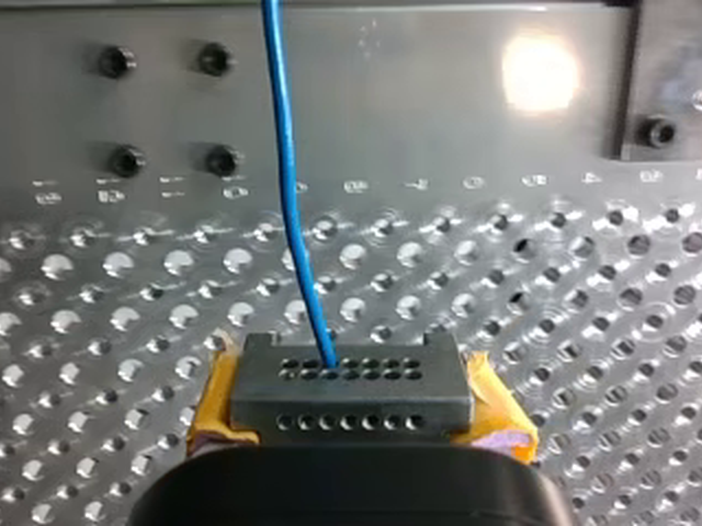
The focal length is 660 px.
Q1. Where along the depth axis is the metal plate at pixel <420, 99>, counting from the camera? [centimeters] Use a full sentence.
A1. The metal plate at pixel <420, 99> lies at roughly 21.3 cm from the camera.

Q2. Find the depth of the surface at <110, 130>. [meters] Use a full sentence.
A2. The surface at <110, 130> has a depth from the camera of 0.209 m.

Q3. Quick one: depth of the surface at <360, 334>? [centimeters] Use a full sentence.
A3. The range from the camera to the surface at <360, 334> is 23.8 cm.

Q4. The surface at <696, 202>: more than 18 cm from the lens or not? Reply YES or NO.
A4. YES

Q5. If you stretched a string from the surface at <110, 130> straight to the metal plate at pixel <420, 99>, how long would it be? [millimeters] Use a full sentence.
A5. In the real scene, the surface at <110, 130> and the metal plate at pixel <420, 99> are separated by 98 mm, point to point.

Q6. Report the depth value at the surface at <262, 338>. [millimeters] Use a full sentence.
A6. The range from the camera to the surface at <262, 338> is 126 mm.

